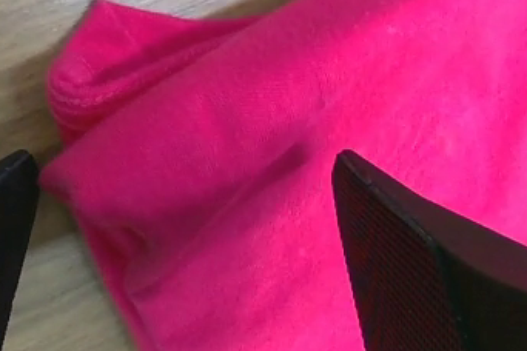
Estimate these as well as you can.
Prompt: Does the pink t-shirt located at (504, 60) sit on the left-hand side of the gripper in this picture? Reply YES or NO.
Response: NO

Prompt: Please estimate how far the pink t-shirt lies ahead of the gripper tips along its pointing axis. Use millimeters.
Response: 45 millimetres

